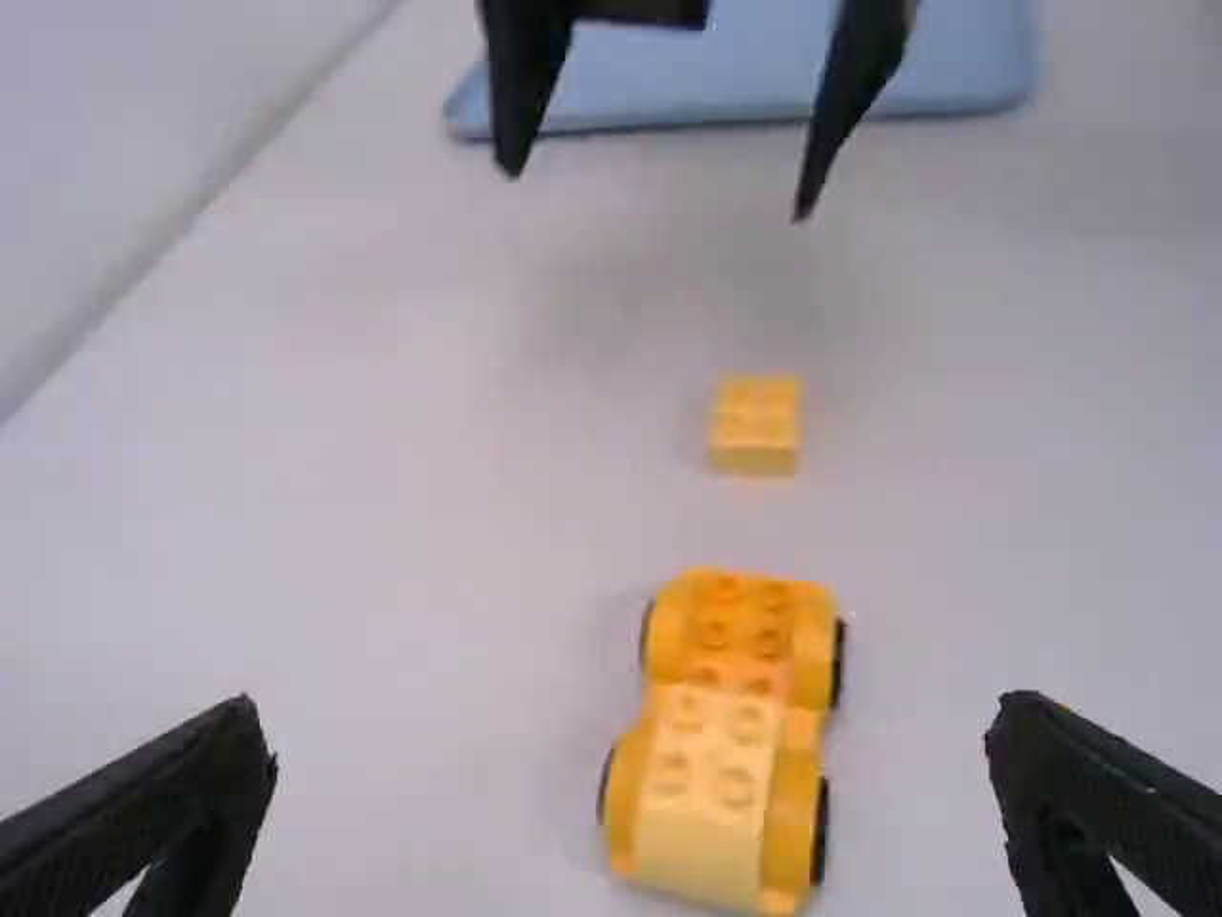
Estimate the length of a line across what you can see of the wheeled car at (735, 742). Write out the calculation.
True size ≈ 5.6 cm
Opposite edges: (626, 731), (824, 751)
Apparent size = √((824 - 626)² + (751 - 731)²) = 199 px
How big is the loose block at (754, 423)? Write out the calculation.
True size ≈ 4.0 cm
Opposite edges: (754, 375), (754, 474)
Apparent size = 474 - 375 = 99 px
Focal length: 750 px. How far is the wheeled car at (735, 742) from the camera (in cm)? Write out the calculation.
Distance from the camera = focal length × true size / apparent size = 750 × 5.6 / 199 = 21.1 cm
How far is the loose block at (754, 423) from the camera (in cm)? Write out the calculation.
Distance from the camera = focal length × true size / apparent size = 750 × 4.0 / 99 = 30.3 cm
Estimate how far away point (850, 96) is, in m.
0.211
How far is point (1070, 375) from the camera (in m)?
0.296
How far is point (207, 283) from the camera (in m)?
0.465
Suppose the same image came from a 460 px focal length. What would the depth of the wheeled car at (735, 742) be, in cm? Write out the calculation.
Distance from the camera = focal length × true size / apparent size = 460 × 5.6 / 199 = 12.9 cm
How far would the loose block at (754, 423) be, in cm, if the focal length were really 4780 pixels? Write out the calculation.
Distance from the camera = focal length × true size / apparent size = 4780 × 4.0 / 99 = 193.1 cm
